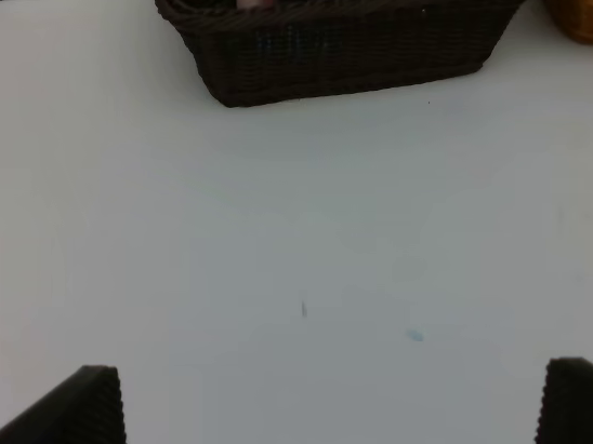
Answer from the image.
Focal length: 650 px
The offset in depth of the spot at pixel [330, 164] relative to the spot at pixel [249, 292] is 0.07 m.
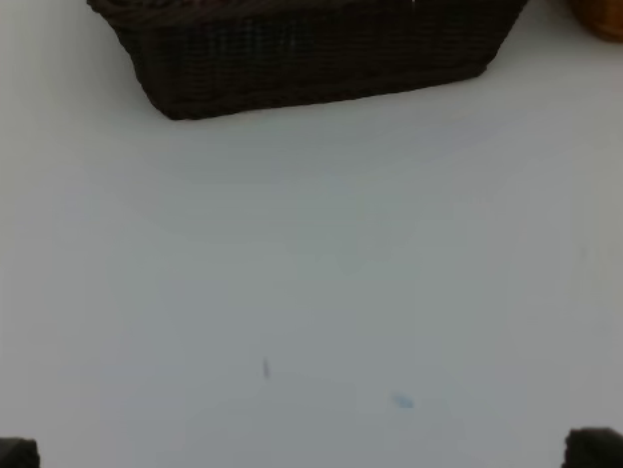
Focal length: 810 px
The offset in depth of the spot at pixel [610, 286] relative to the spot at pixel [46, 459] is 0.09 m.
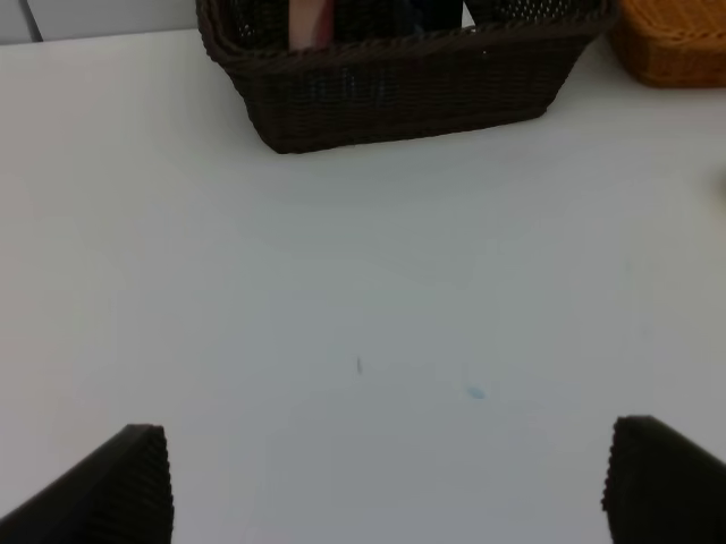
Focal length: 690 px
The offset in depth of the spot at pixel [698, 147] relative to the spot at pixel [128, 367] is 0.14 m.
